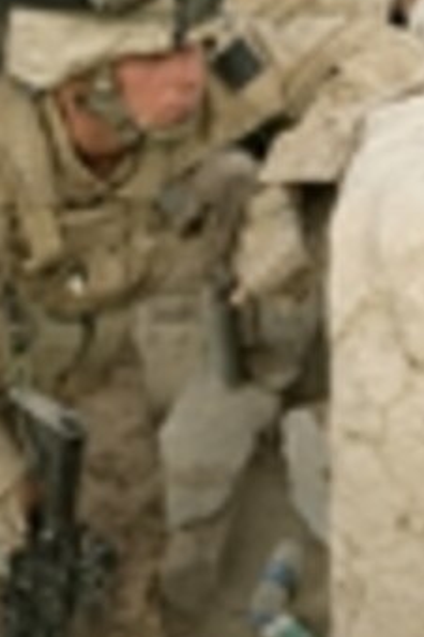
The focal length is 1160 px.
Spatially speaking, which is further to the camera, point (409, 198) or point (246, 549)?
point (246, 549)

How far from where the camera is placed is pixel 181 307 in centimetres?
383

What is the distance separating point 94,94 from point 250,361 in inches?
74.4

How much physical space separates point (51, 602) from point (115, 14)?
957 millimetres

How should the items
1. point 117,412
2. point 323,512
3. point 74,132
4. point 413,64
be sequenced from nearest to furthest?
point 413,64
point 74,132
point 117,412
point 323,512

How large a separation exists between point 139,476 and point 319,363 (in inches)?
60.1

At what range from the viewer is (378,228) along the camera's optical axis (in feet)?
3.24

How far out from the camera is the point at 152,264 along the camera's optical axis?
213 centimetres

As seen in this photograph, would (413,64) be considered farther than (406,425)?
Yes

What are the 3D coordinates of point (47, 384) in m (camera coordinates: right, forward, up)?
(-0.30, 2.18, -0.12)

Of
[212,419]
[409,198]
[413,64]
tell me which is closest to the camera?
[409,198]

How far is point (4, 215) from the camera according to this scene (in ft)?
6.27

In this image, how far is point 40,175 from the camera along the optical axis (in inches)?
73.3

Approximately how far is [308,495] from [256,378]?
2.61 feet

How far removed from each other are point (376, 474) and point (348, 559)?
102 millimetres

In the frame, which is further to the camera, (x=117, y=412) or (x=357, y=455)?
(x=117, y=412)

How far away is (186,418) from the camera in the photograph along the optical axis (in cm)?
337

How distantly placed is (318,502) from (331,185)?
140 cm

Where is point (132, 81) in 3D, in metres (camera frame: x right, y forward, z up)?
(-0.12, 1.79, 0.36)

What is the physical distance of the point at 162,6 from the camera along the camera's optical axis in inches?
68.6

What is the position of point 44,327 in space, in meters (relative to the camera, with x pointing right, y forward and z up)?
(-0.30, 2.09, -0.02)

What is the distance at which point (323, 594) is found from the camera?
2.56 m

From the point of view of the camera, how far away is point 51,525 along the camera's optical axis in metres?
1.89
